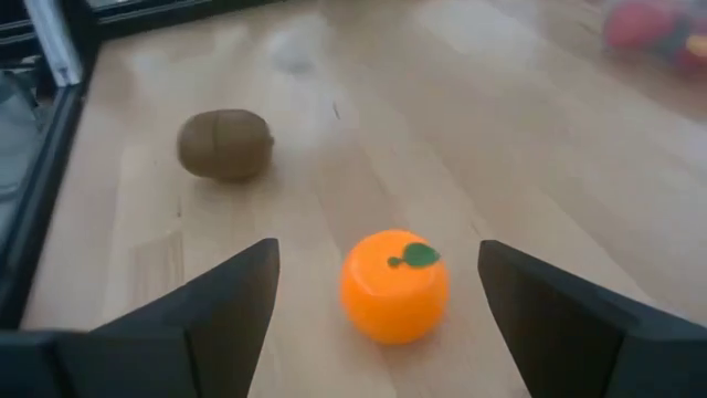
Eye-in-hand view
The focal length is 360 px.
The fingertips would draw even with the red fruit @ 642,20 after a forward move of 239 mm.
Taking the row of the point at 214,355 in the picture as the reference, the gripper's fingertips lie above it.
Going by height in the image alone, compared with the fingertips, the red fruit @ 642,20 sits higher.
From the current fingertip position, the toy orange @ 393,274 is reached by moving 8 mm right, 32 mm down and 38 mm forward.
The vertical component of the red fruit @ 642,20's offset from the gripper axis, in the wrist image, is 88 mm up.
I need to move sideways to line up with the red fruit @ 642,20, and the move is 236 mm right.
